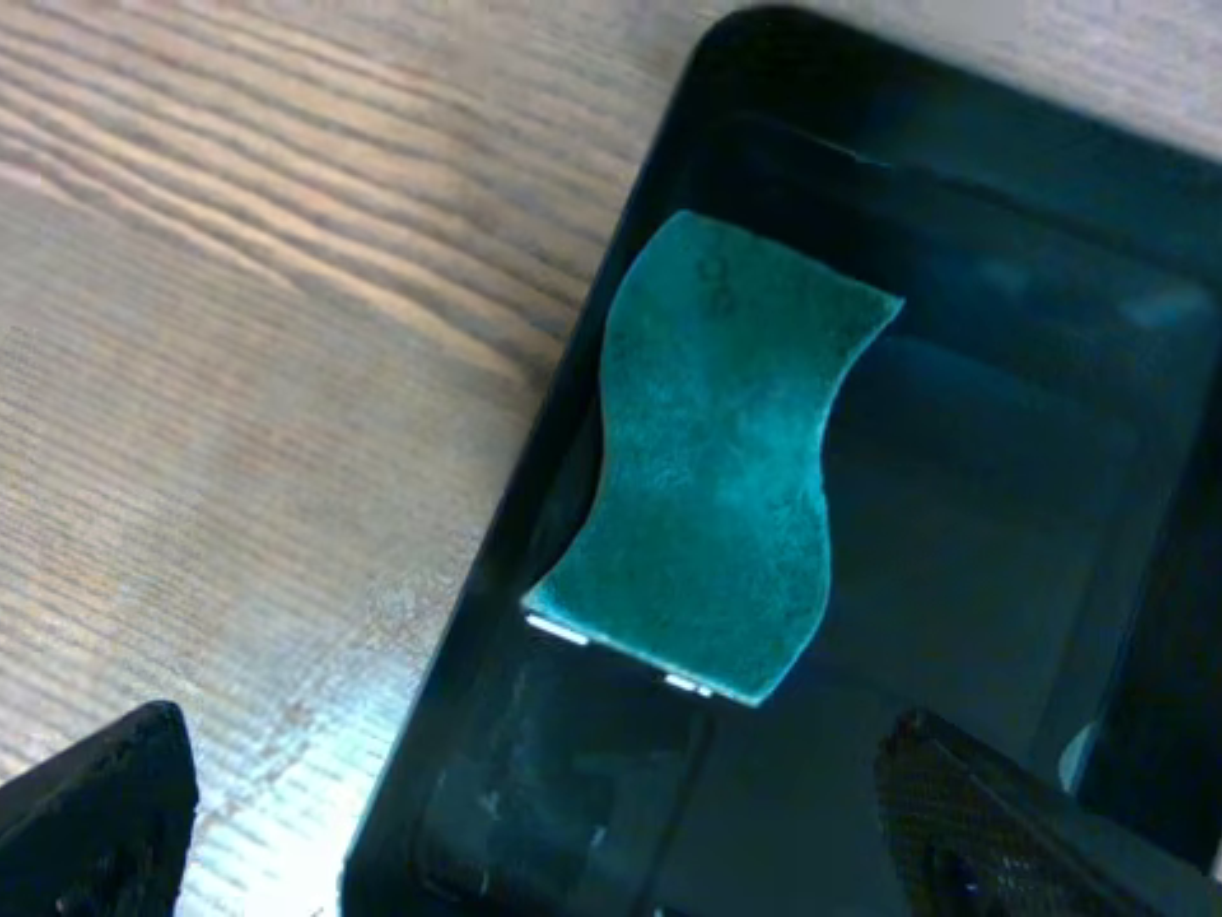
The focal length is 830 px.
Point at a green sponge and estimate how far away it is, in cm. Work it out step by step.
Position in the image: (691, 574)
Opposite edges: (656, 666), (780, 245)
Size in pixels = sqrt((780 - 656)**2 + (666 - 245)**2) = 439 px
Actual size ~ 11.3 cm
Distance = focal length * actual size / size in pixels = 830 * 11.3 / 439 = 21.4 cm
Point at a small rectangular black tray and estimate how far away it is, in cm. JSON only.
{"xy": [1085, 436], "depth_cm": 23.8}
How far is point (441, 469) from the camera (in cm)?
24.6
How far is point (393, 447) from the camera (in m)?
0.248
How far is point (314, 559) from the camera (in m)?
0.244
